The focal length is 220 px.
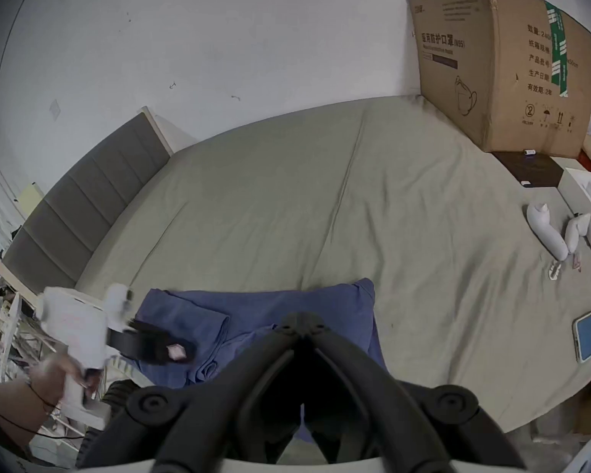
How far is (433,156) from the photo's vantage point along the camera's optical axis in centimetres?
45.1

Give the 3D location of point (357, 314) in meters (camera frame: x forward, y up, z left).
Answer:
(0.255, -0.098, -0.077)

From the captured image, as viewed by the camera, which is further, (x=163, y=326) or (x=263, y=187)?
(x=263, y=187)

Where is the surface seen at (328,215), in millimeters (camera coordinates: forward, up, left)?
(421, 41, -65)

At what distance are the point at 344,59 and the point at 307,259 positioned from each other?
0.950 meters

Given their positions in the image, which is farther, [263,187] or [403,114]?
[403,114]

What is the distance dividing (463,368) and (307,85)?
3.742 ft

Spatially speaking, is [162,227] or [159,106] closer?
[162,227]

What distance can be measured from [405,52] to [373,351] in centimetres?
114.6

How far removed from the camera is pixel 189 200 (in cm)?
64.7

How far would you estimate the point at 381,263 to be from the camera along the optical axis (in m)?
0.319

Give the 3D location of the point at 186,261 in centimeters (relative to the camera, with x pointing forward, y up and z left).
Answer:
(45.6, -5.8, 25.0)

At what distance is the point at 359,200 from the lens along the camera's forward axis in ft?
1.389

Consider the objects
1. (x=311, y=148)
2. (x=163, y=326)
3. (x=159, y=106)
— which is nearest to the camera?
(x=163, y=326)

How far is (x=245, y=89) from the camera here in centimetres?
92.0

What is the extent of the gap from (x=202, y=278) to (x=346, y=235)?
11.55 inches

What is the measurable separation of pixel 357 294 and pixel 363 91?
3.278 ft

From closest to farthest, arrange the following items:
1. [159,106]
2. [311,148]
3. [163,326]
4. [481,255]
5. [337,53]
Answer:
1. [481,255]
2. [163,326]
3. [311,148]
4. [337,53]
5. [159,106]

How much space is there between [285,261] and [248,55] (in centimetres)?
100.8

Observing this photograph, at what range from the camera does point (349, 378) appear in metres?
0.060

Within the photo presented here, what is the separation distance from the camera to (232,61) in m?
0.802

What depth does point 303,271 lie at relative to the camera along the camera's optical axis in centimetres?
35.4

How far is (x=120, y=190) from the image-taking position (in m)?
0.858
